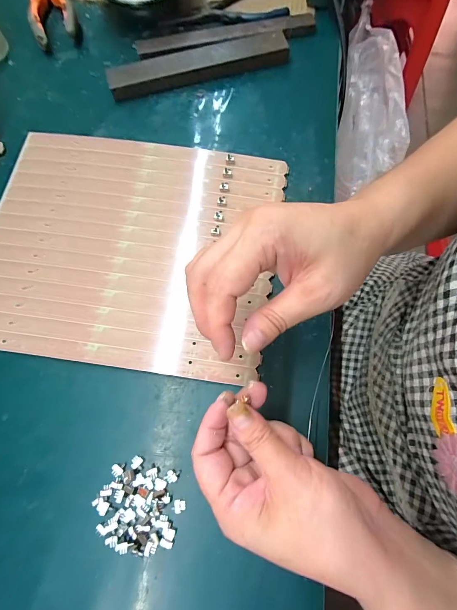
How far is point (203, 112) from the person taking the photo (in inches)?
15.14

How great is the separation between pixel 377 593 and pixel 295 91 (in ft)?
1.54

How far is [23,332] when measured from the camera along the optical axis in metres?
0.29

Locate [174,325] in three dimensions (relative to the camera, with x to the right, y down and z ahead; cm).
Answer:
(-4.8, 2.2, 28.5)

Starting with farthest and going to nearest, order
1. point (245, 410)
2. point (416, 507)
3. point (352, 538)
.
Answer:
point (416, 507) > point (245, 410) > point (352, 538)

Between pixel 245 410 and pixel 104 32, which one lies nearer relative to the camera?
pixel 245 410

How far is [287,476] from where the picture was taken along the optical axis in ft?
0.51

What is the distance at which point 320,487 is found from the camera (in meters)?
0.15

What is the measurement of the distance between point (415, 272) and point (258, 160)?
229mm

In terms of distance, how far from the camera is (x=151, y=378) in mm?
272

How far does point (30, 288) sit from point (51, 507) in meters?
0.19

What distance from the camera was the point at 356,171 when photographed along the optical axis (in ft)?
2.20

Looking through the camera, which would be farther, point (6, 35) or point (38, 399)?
point (6, 35)

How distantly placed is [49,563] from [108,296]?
21.6 centimetres

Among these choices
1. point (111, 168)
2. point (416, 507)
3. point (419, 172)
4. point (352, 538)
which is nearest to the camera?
point (352, 538)

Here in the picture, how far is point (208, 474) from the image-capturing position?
0.572 ft

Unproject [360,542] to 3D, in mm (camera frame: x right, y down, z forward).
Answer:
(66, 119, 137)

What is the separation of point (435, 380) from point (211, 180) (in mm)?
275

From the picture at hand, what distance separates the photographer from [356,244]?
17.3 cm

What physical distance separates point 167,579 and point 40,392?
0.18 metres

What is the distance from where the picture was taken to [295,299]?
0.17m

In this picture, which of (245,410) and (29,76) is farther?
(29,76)

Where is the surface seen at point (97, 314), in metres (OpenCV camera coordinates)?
(-0.118, 0.012, 0.294)
